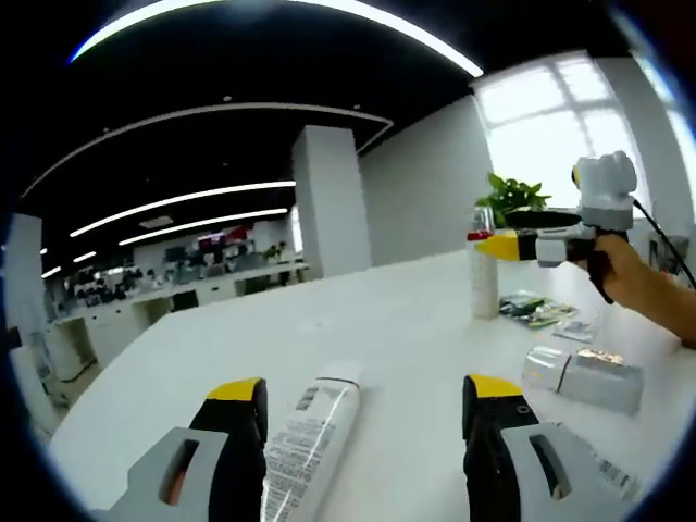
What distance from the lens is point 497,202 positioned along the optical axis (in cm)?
79.2

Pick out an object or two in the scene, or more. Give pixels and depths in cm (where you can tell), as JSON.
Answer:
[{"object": "silvery box", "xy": [582, 377]}, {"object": "white table", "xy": [413, 315], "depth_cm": 38.9}, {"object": "white tube", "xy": [313, 435], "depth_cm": 12.1}]

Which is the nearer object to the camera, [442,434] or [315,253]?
[442,434]

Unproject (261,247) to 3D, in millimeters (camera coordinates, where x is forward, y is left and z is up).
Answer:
(4541, 2067, 582)

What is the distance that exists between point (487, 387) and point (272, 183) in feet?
15.673

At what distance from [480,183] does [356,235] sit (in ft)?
5.478

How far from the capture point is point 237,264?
3.448m

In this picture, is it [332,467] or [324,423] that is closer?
[332,467]

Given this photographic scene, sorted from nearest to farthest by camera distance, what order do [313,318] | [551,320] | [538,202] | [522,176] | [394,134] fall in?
[551,320] < [313,318] < [538,202] < [522,176] < [394,134]

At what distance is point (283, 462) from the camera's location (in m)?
0.099

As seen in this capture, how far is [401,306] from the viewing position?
45.4cm

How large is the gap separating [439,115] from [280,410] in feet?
10.602

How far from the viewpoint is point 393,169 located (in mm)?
3288

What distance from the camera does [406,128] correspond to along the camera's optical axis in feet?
9.356

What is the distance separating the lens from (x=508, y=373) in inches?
6.79

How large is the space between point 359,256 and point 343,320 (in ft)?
8.490

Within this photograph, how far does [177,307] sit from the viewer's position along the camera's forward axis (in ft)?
6.685

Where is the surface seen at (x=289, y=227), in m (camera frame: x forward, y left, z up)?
(4.748, 1.502, 1.017)
